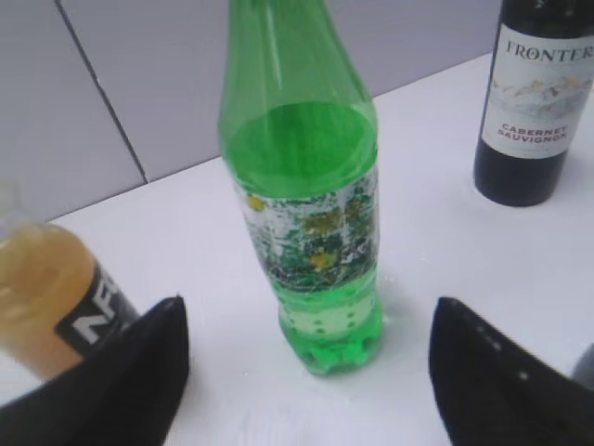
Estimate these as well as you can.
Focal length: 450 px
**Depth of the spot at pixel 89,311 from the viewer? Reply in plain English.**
Around 20.5 centimeters.

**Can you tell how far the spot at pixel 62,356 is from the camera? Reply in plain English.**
19.9 centimeters or so.

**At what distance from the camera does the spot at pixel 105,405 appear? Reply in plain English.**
It's about 7.4 centimeters away.

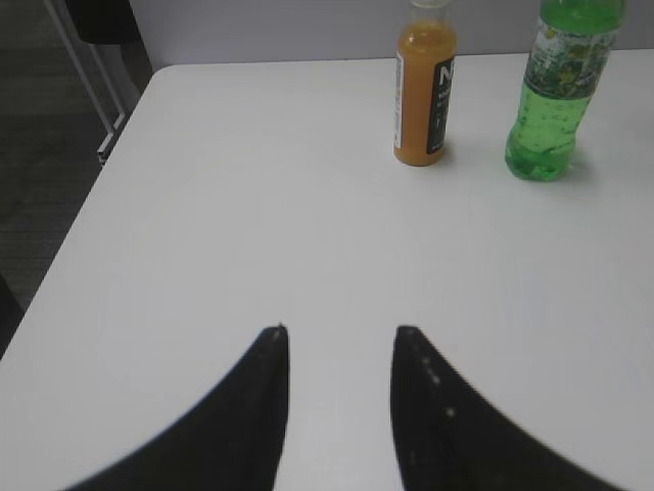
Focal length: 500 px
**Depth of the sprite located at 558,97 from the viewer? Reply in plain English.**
Around 40.7 centimeters.

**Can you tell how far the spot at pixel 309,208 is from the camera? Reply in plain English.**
46.7 centimeters or so.

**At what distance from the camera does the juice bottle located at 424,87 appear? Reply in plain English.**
It's about 43.8 centimeters away.

